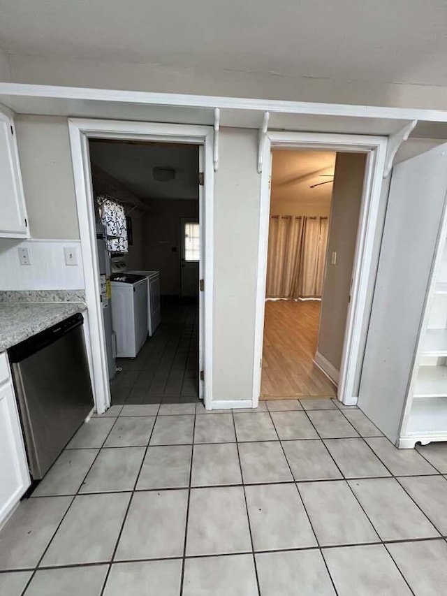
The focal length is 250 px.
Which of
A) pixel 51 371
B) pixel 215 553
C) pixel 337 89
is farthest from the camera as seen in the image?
pixel 337 89

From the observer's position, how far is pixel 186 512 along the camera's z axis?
1256 mm

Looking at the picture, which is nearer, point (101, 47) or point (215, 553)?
point (215, 553)

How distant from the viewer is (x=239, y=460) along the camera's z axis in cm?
156

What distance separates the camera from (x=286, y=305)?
5.62m

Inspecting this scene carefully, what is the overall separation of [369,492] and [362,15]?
94.4 inches

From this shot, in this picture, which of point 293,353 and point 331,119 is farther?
point 293,353

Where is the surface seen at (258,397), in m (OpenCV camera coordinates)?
(0.30, 0.84, 2.15)

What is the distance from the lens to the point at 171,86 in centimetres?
161

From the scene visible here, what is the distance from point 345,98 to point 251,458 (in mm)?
2414

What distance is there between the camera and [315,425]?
189 cm

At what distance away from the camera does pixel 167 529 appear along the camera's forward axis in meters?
1.18

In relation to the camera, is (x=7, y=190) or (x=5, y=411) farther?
(x=7, y=190)

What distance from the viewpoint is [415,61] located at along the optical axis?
1492 mm

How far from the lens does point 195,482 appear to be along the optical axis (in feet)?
4.64

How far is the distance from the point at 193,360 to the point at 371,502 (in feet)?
6.39

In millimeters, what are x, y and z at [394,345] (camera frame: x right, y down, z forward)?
(1171, 324, 1734)

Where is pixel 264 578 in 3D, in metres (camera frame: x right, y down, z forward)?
(0.16, 1.11, 1.01)

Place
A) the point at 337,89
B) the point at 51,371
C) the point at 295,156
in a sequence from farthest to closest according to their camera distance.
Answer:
the point at 295,156
the point at 337,89
the point at 51,371

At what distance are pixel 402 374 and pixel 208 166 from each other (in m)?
1.88

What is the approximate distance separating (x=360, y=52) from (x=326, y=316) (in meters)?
2.08

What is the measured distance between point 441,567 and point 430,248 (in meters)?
1.50

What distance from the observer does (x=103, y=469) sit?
150cm
